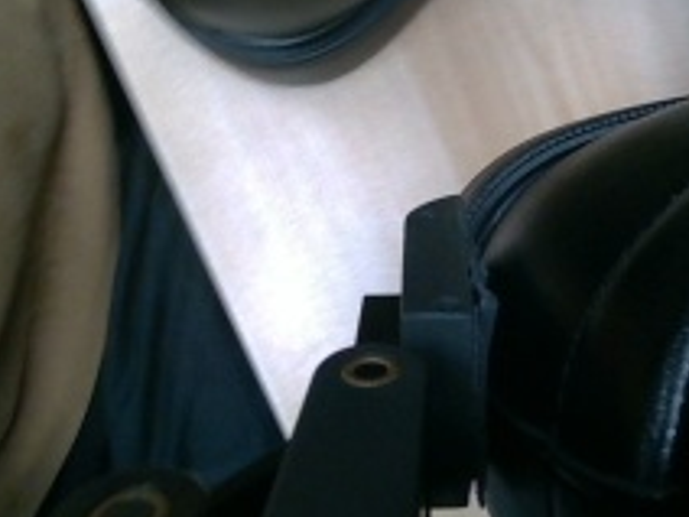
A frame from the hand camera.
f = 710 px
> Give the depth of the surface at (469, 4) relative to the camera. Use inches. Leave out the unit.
8.0
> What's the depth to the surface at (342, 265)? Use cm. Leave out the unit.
22.3
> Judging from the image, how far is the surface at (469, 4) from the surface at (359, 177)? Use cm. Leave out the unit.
6.1
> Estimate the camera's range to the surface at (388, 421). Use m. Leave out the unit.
0.067
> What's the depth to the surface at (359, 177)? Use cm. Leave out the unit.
21.7
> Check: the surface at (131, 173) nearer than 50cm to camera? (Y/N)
Y.
